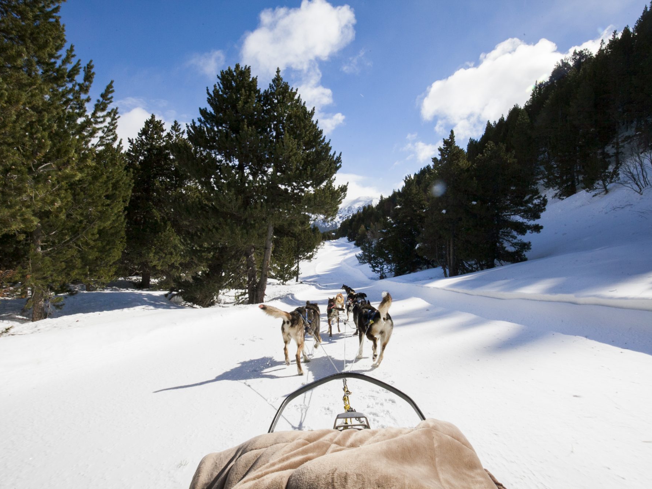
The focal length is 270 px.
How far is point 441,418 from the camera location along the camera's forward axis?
309 centimetres

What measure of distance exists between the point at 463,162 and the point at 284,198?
1266cm

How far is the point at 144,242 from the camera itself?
46.8 feet

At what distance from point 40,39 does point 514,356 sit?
13.3 meters

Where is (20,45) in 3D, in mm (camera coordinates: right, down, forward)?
(-7542, -4946, 6991)

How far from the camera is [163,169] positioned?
51.8 ft

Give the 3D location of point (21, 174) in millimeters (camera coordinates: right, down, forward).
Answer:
(-6944, -1609, 6447)

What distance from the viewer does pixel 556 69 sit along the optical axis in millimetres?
52550

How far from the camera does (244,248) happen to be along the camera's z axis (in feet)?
43.0

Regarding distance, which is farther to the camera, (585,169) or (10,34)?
(585,169)

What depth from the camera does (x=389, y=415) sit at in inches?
122

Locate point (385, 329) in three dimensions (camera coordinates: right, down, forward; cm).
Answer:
(111, 155, 496)

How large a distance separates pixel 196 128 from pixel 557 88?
1847 inches

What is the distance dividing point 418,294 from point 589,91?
3065 centimetres

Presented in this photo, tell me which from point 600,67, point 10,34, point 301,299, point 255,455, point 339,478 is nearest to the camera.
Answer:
point 339,478

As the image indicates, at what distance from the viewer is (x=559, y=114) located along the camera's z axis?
30.6 meters

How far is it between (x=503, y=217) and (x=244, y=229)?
15.8 metres

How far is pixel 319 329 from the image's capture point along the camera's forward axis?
631 cm

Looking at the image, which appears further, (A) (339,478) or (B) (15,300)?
(B) (15,300)

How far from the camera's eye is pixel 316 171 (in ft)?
40.9

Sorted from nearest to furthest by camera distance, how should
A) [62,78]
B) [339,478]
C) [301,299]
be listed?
[339,478]
[62,78]
[301,299]

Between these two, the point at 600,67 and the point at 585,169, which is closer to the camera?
the point at 585,169

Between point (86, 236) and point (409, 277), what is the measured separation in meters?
21.2
